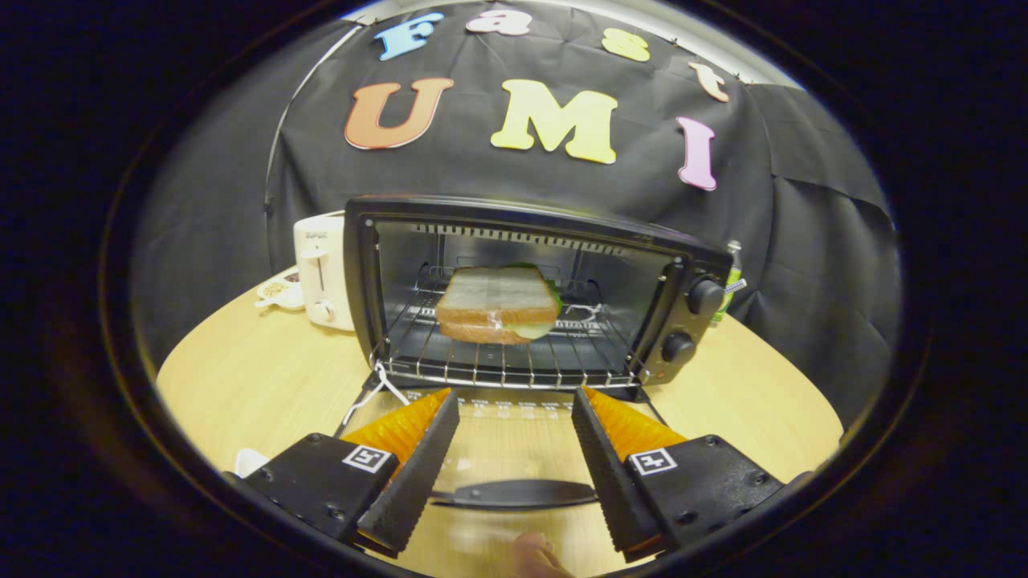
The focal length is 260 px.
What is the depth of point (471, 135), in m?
0.52
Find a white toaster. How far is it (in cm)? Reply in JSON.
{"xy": [322, 273], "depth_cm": 22.7}
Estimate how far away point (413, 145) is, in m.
0.50
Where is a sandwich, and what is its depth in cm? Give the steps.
Pixel: (495, 305)
Endpoints: (436, 305), (560, 305)
Apparent size = 560 - 436 = 124 px
Physical size: about 9.7 cm
Distance from the camera = focal length * physical size / apparent size = 260 * 9.7 / 124 = 20.3 cm
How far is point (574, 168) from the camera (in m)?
0.57
